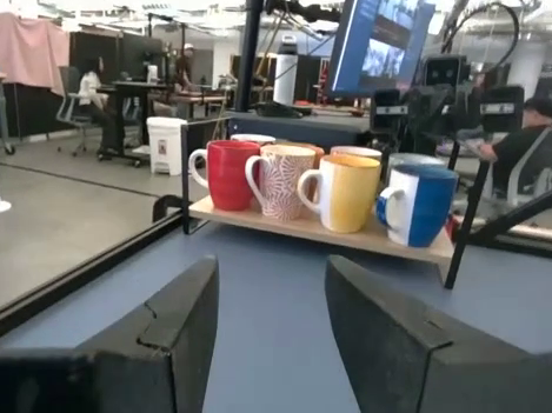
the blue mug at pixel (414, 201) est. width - 9.7 centimeters.
